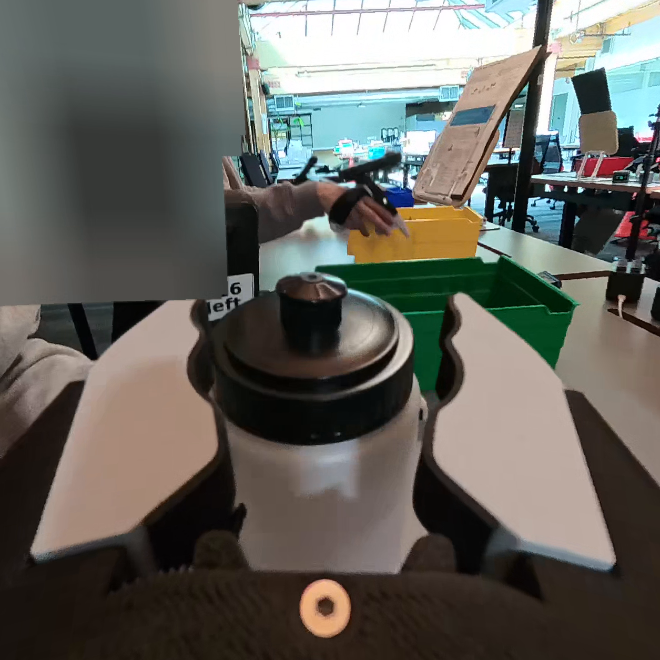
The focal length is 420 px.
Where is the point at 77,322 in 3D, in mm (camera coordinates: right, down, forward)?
(-517, -19, 864)

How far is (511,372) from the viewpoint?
0.095 meters

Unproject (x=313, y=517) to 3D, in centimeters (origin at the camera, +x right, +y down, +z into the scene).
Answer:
(-0.5, 5.5, 12.7)

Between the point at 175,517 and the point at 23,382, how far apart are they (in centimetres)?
36.5

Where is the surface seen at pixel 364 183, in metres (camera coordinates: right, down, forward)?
(0.064, -0.272, 0.769)

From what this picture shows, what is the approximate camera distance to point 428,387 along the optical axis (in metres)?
0.476

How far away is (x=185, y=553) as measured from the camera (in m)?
0.072

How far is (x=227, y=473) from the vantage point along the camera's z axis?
0.077 meters

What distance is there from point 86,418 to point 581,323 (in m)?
0.694

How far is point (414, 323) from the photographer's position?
17.09 inches

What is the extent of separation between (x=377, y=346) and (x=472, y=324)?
0.027 metres

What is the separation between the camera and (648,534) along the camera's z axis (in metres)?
0.065

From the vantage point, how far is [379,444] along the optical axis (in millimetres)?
123

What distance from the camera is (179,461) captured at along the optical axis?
0.073 meters

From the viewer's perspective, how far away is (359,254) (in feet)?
3.047

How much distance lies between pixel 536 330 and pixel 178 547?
1.463ft
